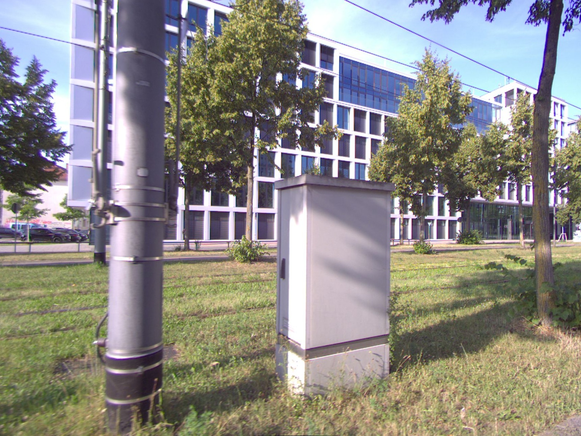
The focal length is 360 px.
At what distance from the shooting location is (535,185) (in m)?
4.87

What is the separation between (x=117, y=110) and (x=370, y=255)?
2.17 metres

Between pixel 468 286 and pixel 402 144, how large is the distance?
12944mm

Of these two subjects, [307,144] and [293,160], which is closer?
[307,144]

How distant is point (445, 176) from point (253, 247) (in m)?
29.6

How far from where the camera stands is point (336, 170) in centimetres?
4542

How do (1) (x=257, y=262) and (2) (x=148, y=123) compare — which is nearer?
(2) (x=148, y=123)

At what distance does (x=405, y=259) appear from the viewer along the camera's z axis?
14746 millimetres

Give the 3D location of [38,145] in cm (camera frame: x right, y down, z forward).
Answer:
(-1372, -380, 1988)

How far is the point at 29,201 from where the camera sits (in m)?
34.7

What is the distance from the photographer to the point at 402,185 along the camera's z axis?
32034 millimetres

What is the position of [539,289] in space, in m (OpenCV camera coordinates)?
(3.24, 0.90, 4.56)

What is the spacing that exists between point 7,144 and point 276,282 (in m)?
20.2

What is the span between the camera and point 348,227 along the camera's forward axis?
3.00m

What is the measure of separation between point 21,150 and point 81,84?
74.7 feet

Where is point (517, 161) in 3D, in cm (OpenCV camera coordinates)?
(1559, -368, 2408)

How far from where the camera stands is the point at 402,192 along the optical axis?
106 ft

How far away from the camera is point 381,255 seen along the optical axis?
10.5ft

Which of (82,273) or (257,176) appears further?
(257,176)

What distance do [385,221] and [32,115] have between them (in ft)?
74.7

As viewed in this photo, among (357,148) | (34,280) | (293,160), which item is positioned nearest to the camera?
(34,280)

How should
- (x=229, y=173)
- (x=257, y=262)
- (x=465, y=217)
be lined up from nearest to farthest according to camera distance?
(x=257, y=262) → (x=229, y=173) → (x=465, y=217)

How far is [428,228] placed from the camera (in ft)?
177
